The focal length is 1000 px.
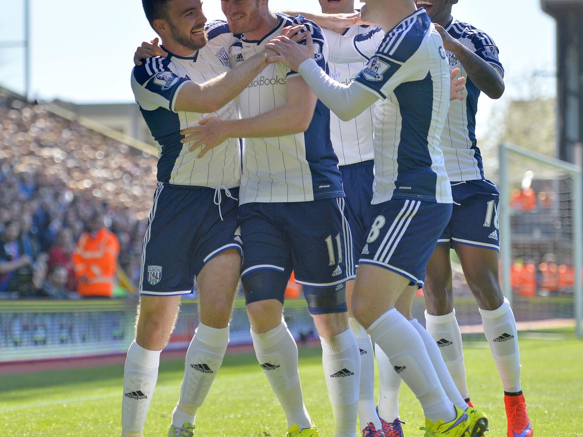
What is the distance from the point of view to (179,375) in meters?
10.5

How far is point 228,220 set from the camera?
15.2 ft

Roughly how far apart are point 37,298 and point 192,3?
905 cm

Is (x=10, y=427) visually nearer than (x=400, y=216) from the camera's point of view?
No

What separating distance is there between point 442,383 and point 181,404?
121 cm

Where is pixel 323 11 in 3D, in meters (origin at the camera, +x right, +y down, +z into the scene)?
(0.18, -1.13, 5.48)

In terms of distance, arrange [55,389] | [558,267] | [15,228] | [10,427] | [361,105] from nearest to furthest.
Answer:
[361,105] < [10,427] < [55,389] < [15,228] < [558,267]

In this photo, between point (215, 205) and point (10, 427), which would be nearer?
point (215, 205)

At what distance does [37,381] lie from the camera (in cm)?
1010

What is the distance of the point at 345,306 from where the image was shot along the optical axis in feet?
15.2

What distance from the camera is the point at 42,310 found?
41.5 feet

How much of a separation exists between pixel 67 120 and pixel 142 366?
24.4 metres

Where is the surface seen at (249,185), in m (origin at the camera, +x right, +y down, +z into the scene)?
(-0.20, -0.15, 4.64)

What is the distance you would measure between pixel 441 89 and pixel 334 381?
1412mm

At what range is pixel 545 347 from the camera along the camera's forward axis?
14683 millimetres

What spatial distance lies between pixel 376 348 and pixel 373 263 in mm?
1426

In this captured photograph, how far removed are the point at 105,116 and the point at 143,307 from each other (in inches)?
2063

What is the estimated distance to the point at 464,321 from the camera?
21.9m

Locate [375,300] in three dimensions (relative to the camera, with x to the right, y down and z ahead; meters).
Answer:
(0.35, 0.35, 4.22)

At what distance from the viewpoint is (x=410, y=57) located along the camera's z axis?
4.17 m

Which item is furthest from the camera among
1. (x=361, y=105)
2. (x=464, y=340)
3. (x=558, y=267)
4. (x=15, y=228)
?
(x=558, y=267)

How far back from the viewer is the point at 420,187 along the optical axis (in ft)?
14.1
